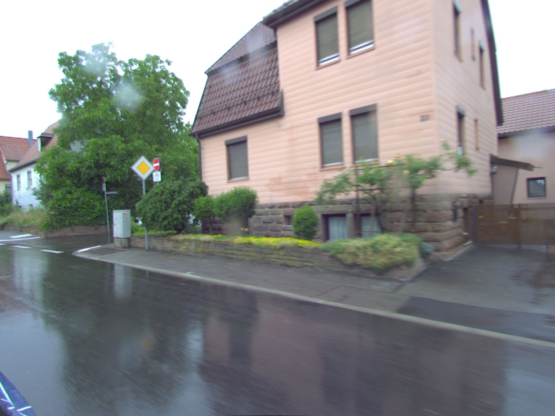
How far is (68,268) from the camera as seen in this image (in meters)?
18.7

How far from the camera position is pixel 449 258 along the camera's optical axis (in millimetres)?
7732

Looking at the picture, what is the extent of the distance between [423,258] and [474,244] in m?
4.36

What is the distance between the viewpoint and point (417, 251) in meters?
6.22

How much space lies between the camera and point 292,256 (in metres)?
7.89

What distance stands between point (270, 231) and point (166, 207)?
11.2 ft

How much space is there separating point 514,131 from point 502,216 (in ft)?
30.2

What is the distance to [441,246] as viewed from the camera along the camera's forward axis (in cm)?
725

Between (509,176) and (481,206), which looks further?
(509,176)

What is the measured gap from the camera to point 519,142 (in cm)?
1650

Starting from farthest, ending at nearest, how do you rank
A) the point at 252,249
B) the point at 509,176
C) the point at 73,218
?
the point at 73,218, the point at 509,176, the point at 252,249

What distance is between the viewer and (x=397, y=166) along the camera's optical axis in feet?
25.0

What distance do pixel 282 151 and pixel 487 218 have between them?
606 cm

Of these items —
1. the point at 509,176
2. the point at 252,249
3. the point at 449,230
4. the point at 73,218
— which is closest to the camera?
the point at 449,230

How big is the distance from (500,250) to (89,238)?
1965 cm

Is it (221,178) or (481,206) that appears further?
(221,178)

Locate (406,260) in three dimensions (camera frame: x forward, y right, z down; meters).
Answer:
(6.19, 2.28, 0.91)

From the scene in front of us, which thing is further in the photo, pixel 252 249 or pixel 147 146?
pixel 147 146

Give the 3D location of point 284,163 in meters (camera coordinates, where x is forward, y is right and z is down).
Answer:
(10.61, 0.21, -1.34)

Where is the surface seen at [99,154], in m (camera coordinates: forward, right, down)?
(18.51, -9.65, -2.83)

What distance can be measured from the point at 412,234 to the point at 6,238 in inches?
856

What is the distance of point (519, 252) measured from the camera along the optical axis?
346 inches

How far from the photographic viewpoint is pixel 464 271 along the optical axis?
672 cm
